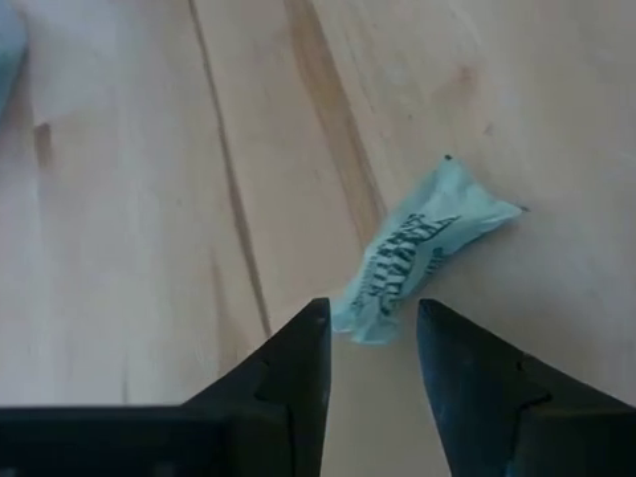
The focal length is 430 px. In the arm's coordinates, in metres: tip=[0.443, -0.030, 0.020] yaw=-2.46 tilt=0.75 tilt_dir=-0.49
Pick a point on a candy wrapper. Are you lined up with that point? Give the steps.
Candy wrapper: pixel (419, 252)
Going straight down, the gripper lands at: (376, 317)
Gap right in the image ~ 0.013 m
Gap up in the image ~ 0.016 m
Image right, in the arm's axes = (cos(yaw), sin(yaw)) = (cos(-2.46), sin(-2.46)) = (-0.777, -0.630)
Image up, in the arm's axes = (-sin(yaw), cos(yaw)) = (0.630, -0.777)
Move = gap right * image right + gap up * image up = 0.013 * (-0.777, -0.630) + 0.016 * (0.630, -0.777) = (0.000, -0.021) m
Goal = tip + move = (0.443, -0.030) + (0.000, -0.021) = (0.443, -0.051) m
Distance to move = sqrt(0.000**2 + (-0.021)**2) = 0.021 m
Lined up (within 0.02 m)? 0.021 >= 0.02, so no
